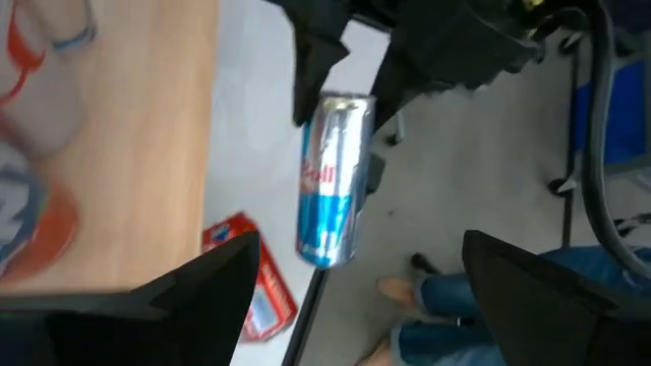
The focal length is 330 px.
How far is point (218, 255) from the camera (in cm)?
8.5
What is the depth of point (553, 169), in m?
2.023
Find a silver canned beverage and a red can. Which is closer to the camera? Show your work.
Silver canned beverage: pixel (336, 154), depth ~ 22.8 cm
Red can: pixel (272, 309), depth ~ 30.8 cm
Compare the depths: 22.8 < 30.8
Closer: silver canned beverage
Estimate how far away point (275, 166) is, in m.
0.409
